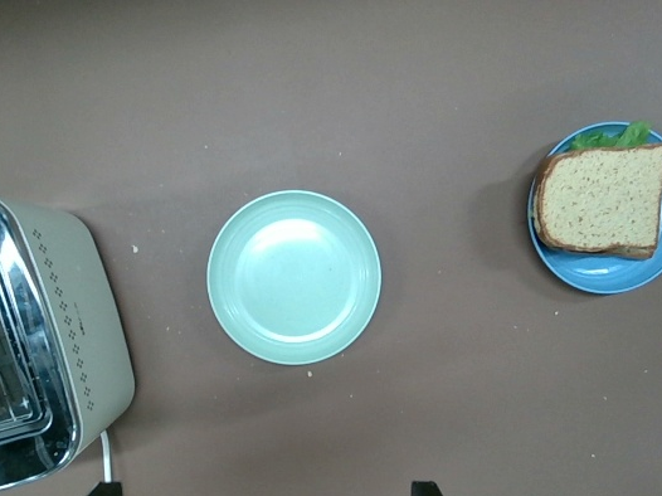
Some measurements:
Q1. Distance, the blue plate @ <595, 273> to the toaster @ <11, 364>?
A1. Around 24.8 inches

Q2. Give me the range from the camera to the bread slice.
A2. Around 20.7 inches

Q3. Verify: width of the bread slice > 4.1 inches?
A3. Yes

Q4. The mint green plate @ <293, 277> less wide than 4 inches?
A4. No

